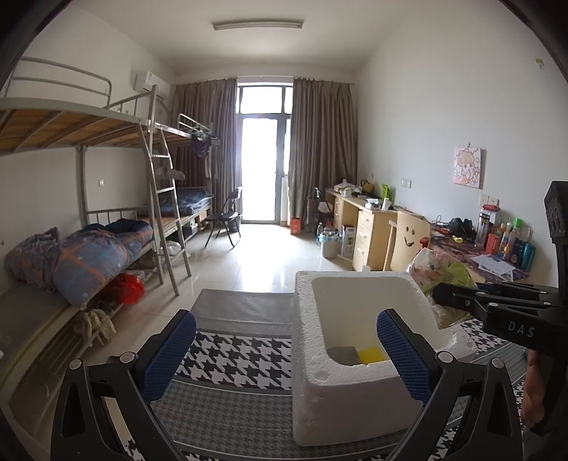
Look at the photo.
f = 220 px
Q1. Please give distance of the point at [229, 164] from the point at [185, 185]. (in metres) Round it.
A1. 0.9m

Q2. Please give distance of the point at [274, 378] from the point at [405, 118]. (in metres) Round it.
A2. 2.7m

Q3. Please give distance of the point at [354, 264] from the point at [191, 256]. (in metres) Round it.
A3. 1.9m

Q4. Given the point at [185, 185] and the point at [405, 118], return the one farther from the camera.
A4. the point at [185, 185]

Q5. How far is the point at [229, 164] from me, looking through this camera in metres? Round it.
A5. 3.4m

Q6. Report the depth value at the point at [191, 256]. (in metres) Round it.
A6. 2.5m

